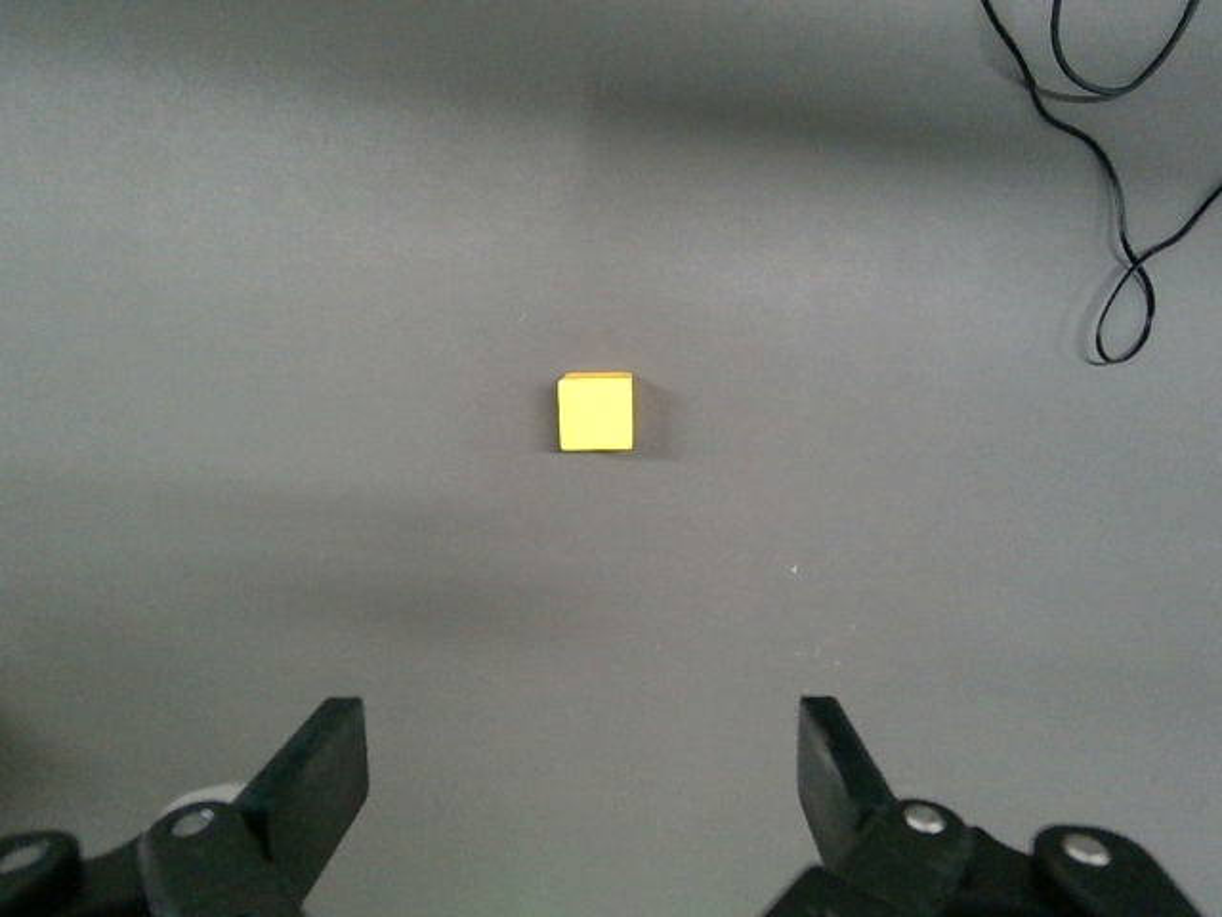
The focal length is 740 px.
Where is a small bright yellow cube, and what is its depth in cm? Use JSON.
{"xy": [596, 400], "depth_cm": 49.7}
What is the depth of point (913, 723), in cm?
59.5
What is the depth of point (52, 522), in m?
0.579
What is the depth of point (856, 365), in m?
0.546
